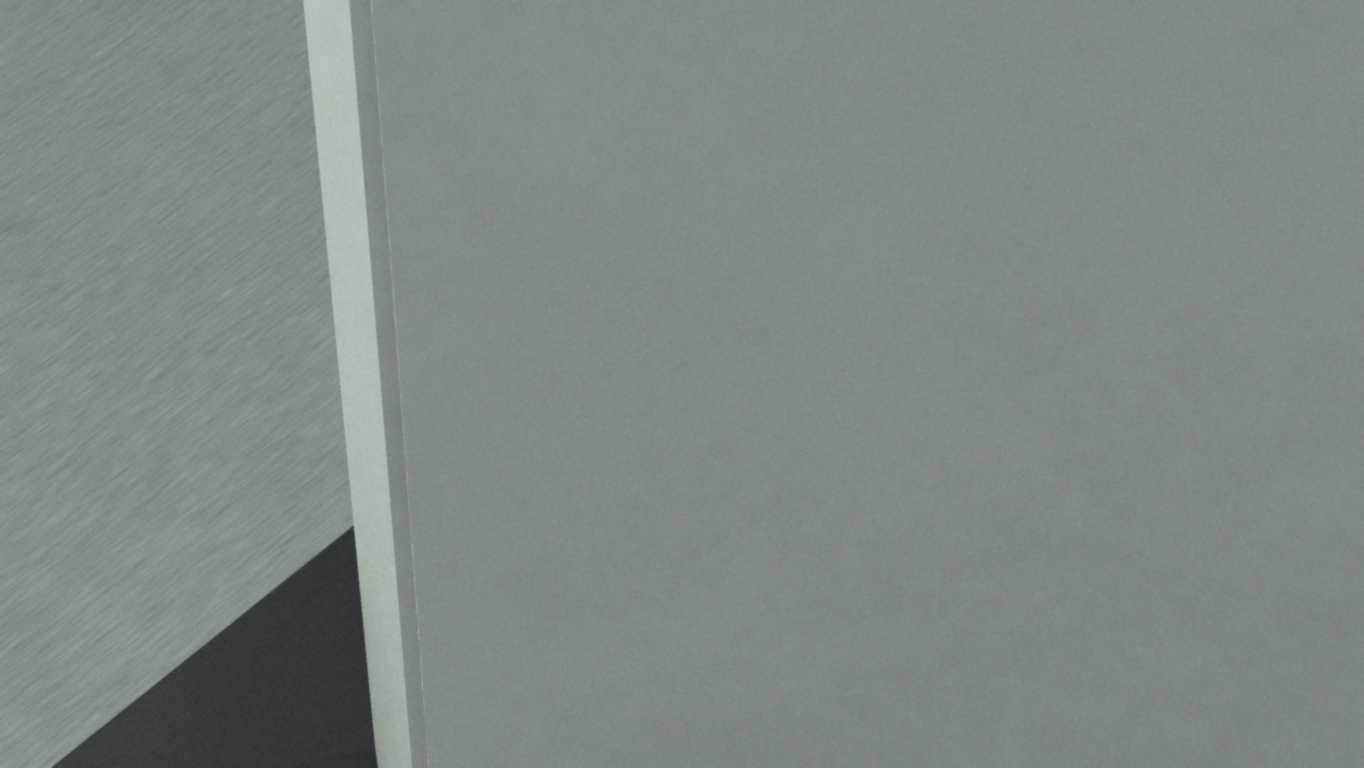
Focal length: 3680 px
Input: What's the camera's distance to the point at x=375, y=743?
Output: The camera sees the point at x=375, y=743 at a depth of 1405 millimeters.
Input: Quick check: how far is the point at x=377, y=705 from the point at x=375, y=743?
Output: The direct distance between the point at x=377, y=705 and the point at x=375, y=743 works out to 130 millimeters.
Input: Range to the point at x=371, y=686?
Output: The distance between the lens and the point at x=371, y=686 is 1343 millimeters.
Input: closest to cam between the point at x=755, y=113 and the point at x=377, y=705?
Output: Out of the point at x=755, y=113 and the point at x=377, y=705, closest to the camera is the point at x=755, y=113.
